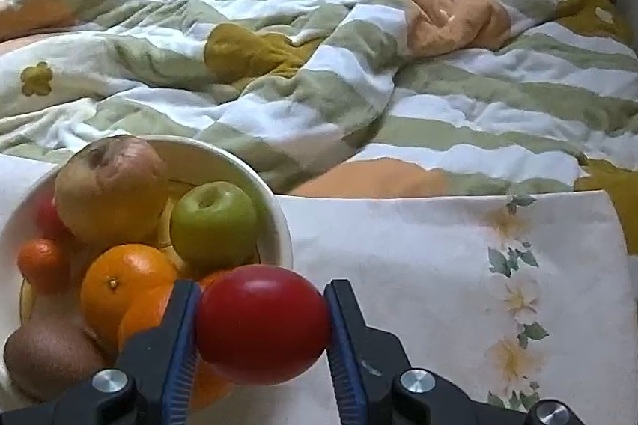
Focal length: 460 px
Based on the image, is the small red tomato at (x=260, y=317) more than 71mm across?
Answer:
No.
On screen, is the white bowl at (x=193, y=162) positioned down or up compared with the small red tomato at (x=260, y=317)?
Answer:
up
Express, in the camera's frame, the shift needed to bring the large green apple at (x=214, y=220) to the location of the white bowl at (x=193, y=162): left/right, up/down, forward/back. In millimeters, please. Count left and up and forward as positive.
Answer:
[+21, +33, +66]
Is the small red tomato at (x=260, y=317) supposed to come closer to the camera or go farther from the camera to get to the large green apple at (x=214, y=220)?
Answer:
farther
